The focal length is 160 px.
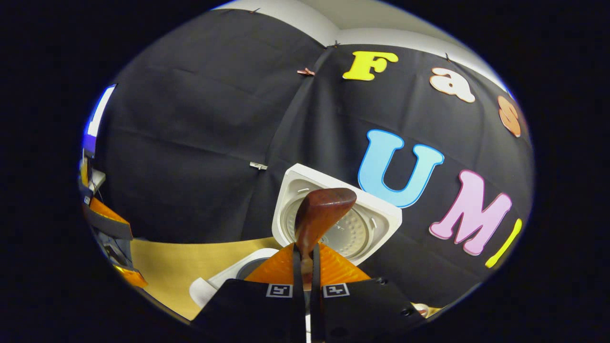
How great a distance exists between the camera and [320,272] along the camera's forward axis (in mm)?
80

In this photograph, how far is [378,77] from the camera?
52.7cm

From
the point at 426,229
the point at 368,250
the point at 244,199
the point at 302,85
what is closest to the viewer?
the point at 368,250

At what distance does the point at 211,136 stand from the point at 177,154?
9.63 inches

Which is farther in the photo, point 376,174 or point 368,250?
point 376,174

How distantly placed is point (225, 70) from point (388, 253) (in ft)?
4.20

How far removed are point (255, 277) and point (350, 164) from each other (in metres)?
0.61

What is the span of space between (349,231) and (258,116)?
78.7cm

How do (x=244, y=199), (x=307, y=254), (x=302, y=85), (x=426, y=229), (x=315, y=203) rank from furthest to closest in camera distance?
(x=244, y=199) → (x=302, y=85) → (x=426, y=229) → (x=307, y=254) → (x=315, y=203)

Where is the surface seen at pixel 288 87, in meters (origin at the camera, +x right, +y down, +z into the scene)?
(-0.092, -0.559, 0.734)

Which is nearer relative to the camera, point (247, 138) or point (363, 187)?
point (363, 187)

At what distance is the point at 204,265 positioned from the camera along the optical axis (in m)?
0.33

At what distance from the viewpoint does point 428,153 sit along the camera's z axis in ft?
1.48

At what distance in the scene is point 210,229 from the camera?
93.3 cm

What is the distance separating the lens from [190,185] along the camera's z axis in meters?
0.77

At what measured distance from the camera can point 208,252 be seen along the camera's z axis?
38.4 centimetres

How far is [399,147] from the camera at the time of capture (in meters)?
0.53

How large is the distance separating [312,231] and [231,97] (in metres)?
0.88

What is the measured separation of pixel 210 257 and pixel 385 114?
913 millimetres

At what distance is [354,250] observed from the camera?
0.892 ft

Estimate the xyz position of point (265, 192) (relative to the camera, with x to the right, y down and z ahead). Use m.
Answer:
(-0.209, 0.108, 0.807)

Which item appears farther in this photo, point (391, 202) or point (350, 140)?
point (350, 140)

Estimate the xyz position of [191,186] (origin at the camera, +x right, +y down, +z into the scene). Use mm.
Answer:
(-716, 82, 778)
